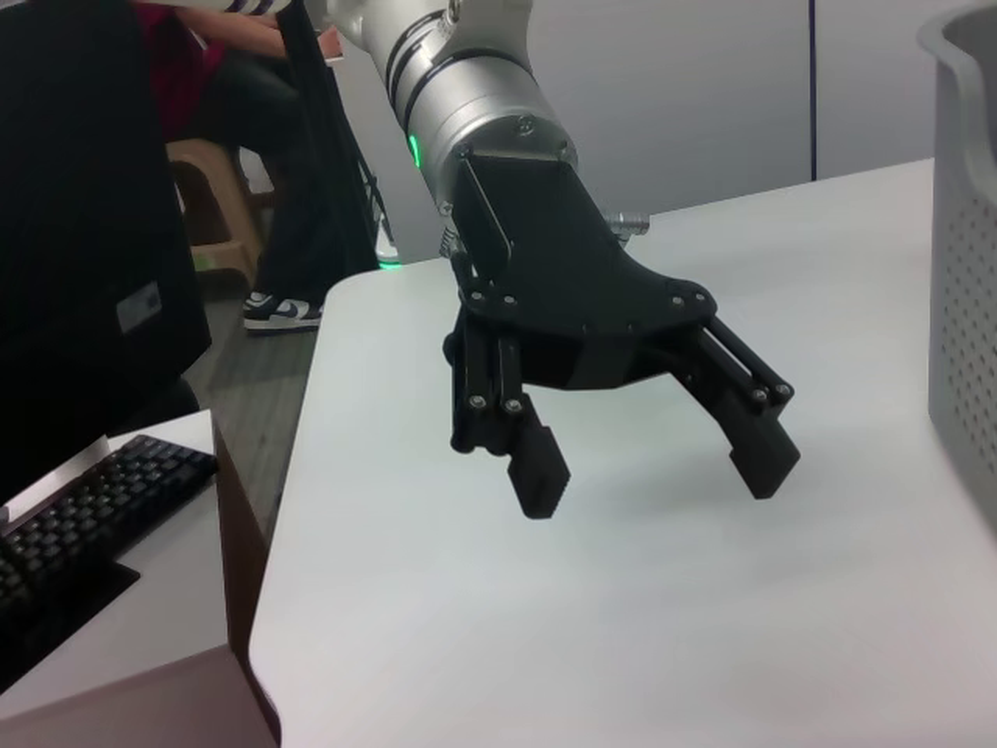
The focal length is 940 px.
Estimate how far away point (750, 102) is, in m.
0.81
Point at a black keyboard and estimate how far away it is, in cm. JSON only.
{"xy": [59, 575], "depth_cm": 78.6}
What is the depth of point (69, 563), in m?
0.79
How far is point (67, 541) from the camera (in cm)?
81.2
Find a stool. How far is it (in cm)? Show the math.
Position in the image: (223, 229)
Opposite edges: (200, 138), (232, 268)
Apparent size = sqrt((232 - 200)^2 + (268 - 138)^2) = 134 px
Physical size ≈ 33.2 cm
Distance from the camera = focal length * physical size / apparent size = 940 * 33.2 / 134 = 232.9 cm
